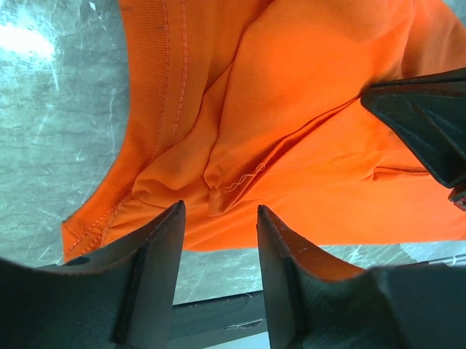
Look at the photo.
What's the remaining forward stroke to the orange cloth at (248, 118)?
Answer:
5.3 centimetres.
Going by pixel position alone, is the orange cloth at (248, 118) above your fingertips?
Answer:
Yes.
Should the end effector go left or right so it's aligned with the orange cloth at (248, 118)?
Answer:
Right.
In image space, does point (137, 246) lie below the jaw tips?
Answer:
Yes.
